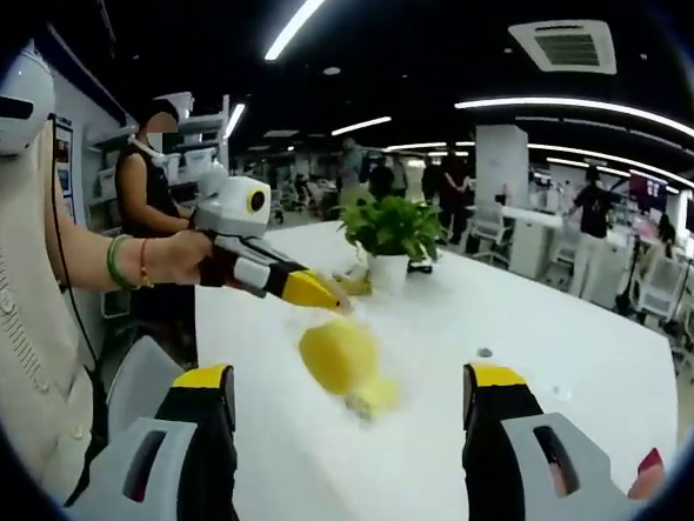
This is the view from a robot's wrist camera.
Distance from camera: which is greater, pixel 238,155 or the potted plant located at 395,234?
I think pixel 238,155.
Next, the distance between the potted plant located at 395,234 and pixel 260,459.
Looks like 0.69 m.
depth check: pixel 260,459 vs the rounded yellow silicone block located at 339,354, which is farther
Farther: pixel 260,459
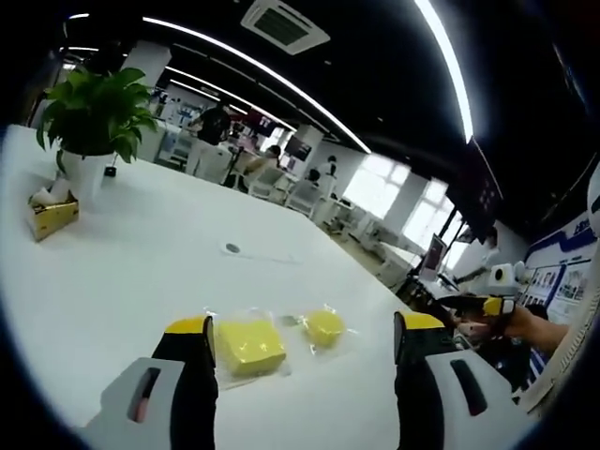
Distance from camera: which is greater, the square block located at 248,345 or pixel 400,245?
I think pixel 400,245.
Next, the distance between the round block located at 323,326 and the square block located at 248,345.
Looks like 0.17 m.
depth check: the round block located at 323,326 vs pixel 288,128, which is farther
Farther: pixel 288,128
